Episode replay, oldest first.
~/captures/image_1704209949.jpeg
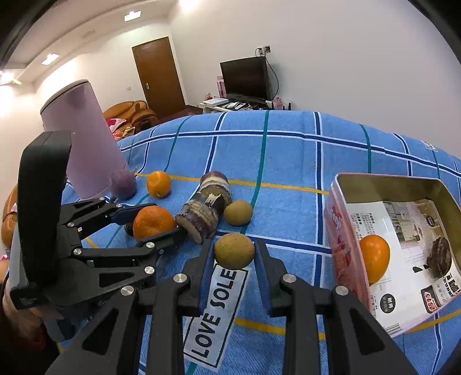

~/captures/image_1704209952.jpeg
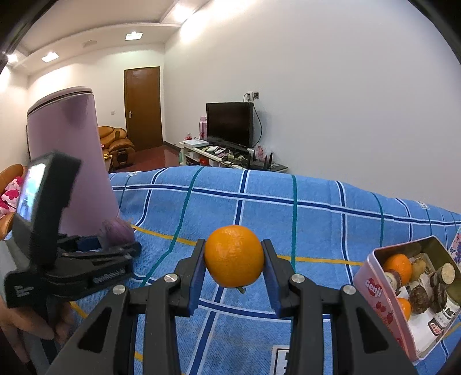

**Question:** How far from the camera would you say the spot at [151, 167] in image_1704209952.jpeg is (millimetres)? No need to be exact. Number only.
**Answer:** 2828

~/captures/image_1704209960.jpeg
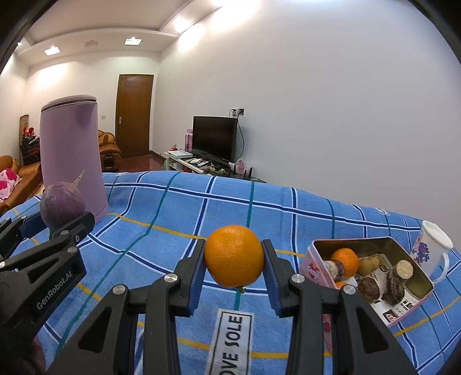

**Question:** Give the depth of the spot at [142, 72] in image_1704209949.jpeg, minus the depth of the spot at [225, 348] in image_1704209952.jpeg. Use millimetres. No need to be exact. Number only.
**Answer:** 2794

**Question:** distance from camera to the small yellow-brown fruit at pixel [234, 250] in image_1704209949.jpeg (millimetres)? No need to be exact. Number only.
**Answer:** 107

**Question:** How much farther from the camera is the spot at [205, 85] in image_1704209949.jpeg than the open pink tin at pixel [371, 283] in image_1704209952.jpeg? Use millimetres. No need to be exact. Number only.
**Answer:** 2503

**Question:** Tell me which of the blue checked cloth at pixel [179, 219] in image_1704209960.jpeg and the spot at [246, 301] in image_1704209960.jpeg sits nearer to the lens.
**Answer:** spot at [246, 301] in image_1704209960.jpeg

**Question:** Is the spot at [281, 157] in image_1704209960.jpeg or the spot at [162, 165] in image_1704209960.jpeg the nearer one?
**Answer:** spot at [281, 157] in image_1704209960.jpeg

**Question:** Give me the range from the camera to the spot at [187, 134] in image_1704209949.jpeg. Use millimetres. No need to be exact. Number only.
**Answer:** 288

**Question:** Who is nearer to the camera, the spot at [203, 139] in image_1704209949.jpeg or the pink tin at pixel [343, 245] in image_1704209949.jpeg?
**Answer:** pink tin at pixel [343, 245] in image_1704209949.jpeg

